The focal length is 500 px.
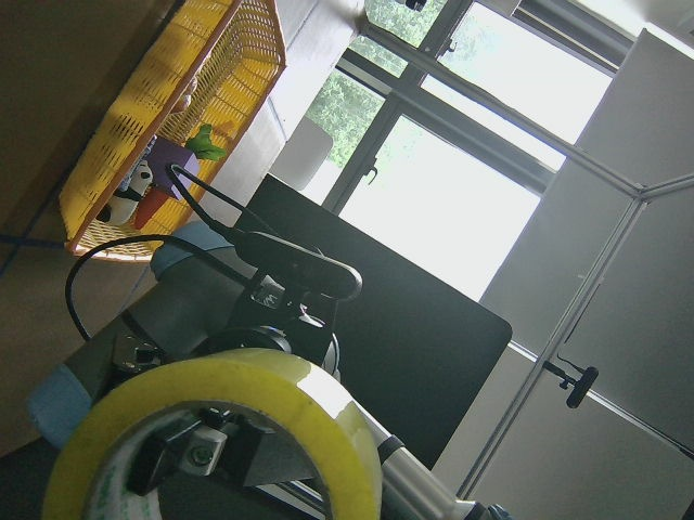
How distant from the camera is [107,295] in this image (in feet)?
2.91

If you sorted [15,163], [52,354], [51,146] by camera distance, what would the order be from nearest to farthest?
[15,163], [51,146], [52,354]

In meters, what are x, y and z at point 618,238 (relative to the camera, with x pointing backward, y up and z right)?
(-1.388, 0.067, 0.746)

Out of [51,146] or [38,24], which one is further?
[51,146]

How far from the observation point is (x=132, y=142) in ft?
1.86

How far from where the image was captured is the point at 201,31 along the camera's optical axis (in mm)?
579

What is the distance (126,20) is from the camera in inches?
20.85

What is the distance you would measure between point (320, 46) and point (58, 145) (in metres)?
0.81

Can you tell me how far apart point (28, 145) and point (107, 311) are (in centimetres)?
49.2

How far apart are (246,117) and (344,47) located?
2.281 ft

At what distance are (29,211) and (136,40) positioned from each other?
0.23 metres

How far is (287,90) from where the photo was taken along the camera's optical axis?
117.3cm

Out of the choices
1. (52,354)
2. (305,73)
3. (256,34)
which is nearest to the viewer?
(256,34)

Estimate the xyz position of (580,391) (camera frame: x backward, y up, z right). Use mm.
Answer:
(-1308, -334, 605)

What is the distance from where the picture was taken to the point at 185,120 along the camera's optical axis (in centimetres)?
77.1

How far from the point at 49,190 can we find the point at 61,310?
0.26m

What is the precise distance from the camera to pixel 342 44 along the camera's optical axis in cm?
137.3

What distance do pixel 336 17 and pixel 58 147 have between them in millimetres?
842

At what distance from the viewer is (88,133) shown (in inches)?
22.88

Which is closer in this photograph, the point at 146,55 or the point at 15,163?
the point at 15,163

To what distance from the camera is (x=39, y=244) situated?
61.4cm

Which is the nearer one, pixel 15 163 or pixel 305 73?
pixel 15 163

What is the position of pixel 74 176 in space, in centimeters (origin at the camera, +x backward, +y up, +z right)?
(-58.1, 10.0, -31.5)
